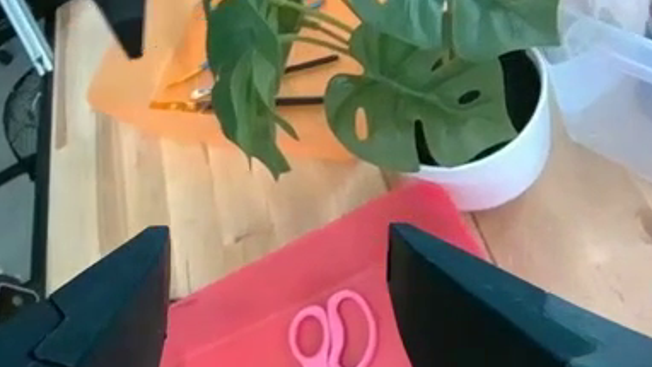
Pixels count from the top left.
| lens-to-point (x=558, y=304) distance | 0.079 m |
| depth to point (x=203, y=154) | 0.479 m |
| far object point (x=403, y=308) vs point (x=292, y=316) | point (x=292, y=316) |
| farther from camera (point (x=500, y=28) vs point (x=432, y=118)) | point (x=432, y=118) |
| point (x=545, y=197) distance from lens | 0.361 m |
| line length point (x=500, y=28) to point (x=558, y=304) | 0.133 m |
